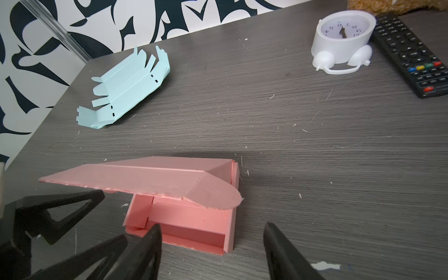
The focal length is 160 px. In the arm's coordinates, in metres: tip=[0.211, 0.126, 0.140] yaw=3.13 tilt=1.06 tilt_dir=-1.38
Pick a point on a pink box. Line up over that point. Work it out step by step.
Pink box: at (187, 196)
Where the gripper would land: (251, 239)
Gap right in the image ≈ -0.014 m
Gap up in the image ≈ 0.016 m
Image right, in the arm's axes = (cos(yaw), sin(yaw)) = (cos(3.13), sin(3.13)) = (-1.000, 0.012)
Image up, in the arm's axes = (-sin(yaw), cos(yaw)) = (-0.012, -1.000)
Move = gap right * image right + gap up * image up = -0.014 * (-1.000, 0.012) + 0.016 * (-0.012, -1.000) = (0.014, -0.016) m
Target = tip + move = (0.211, 0.126) + (0.014, -0.016) = (0.225, 0.110) m
Distance to move = sqrt(0.014^2 + (-0.016)^2) = 0.021 m
Already lined up (within 0.02 m)? 0.021 >= 0.02, so no
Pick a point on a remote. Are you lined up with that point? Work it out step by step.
Remote: at (386, 35)
Where the gripper would land: (251, 239)
Gap right in the image ≈ 0.252 m
Gap up in the image ≈ 0.268 m
Image right, in the arm's axes = (cos(yaw), sin(yaw)) = (cos(3.13), sin(3.13)) = (-1.000, 0.012)
Image up, in the arm's axes = (-sin(yaw), cos(yaw)) = (-0.012, -1.000)
Move = gap right * image right + gap up * image up = 0.252 * (-1.000, 0.012) + 0.268 * (-0.012, -1.000) = (-0.255, -0.265) m
Target = tip + move = (0.211, 0.126) + (-0.255, -0.265) = (-0.044, -0.139) m
Distance to move = sqrt((-0.255)^2 + (-0.265)^2) = 0.368 m
Lined up (within 0.02 m)? 0.368 >= 0.02, so no
